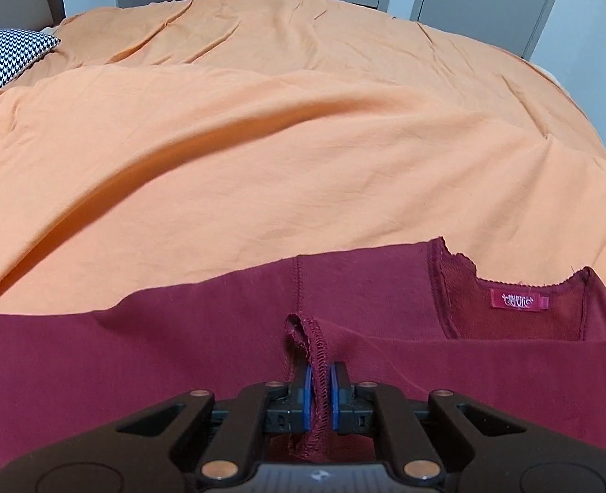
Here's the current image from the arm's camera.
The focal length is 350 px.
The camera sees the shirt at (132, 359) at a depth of 16.5 cm.
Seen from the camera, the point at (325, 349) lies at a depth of 14.4 cm.
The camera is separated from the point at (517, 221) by 29.9 cm.
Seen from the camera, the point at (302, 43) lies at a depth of 76.4 cm.
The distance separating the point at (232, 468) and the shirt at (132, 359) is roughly 13.3 cm.
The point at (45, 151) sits 31.5 cm from the camera.
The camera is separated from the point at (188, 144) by 31.8 cm.
